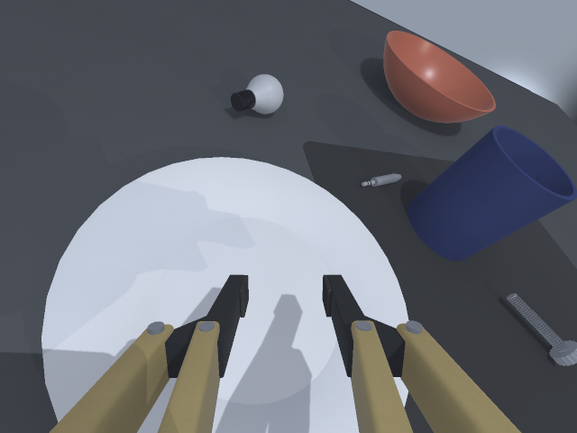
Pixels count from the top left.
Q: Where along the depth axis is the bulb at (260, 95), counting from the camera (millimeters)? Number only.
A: 227
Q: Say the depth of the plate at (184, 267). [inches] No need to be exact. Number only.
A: 6
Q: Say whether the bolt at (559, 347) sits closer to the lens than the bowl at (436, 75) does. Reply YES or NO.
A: YES
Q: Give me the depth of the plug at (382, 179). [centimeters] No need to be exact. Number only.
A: 25
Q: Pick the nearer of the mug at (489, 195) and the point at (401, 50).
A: mug at (489, 195)
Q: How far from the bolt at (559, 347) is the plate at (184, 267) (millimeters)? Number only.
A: 261
